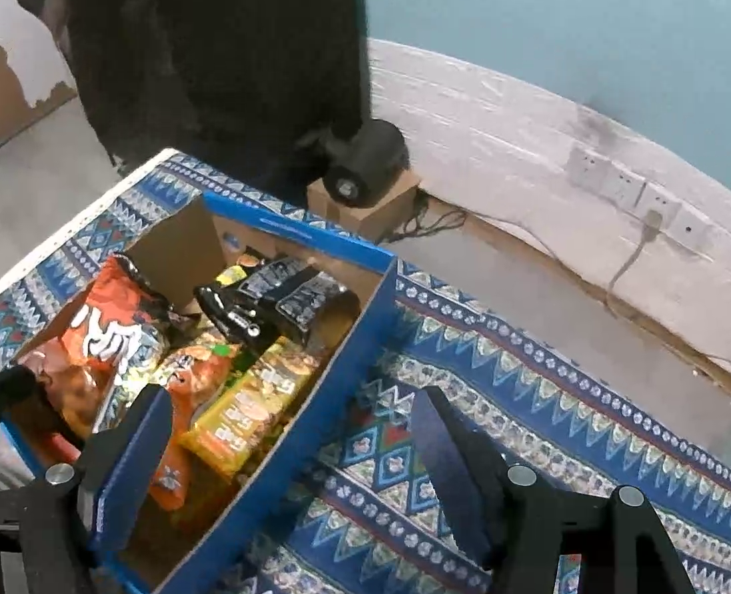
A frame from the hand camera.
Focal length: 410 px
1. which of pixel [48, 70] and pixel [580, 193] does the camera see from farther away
pixel [48, 70]
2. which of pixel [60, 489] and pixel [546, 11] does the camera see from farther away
pixel [546, 11]
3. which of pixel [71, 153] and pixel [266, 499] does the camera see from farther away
pixel [71, 153]
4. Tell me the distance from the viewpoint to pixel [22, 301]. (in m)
0.417
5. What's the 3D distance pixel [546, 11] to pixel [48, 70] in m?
2.484
